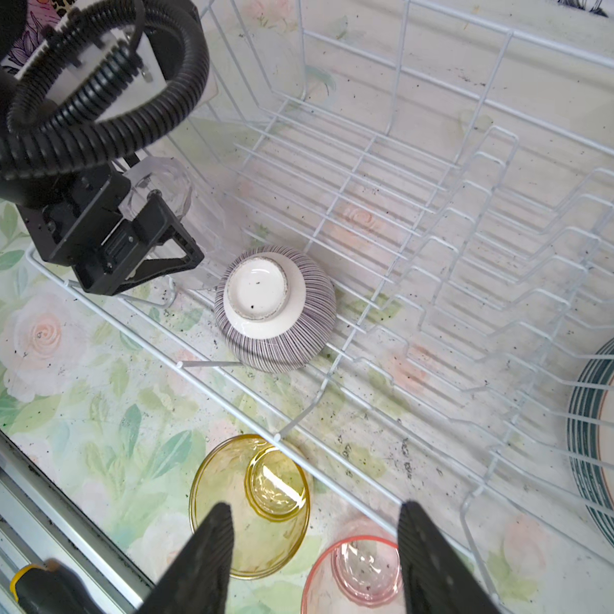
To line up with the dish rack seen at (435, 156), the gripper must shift right.
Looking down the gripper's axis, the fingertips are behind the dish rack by 0.336 meters.
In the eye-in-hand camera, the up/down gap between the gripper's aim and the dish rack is 0.073 meters up.
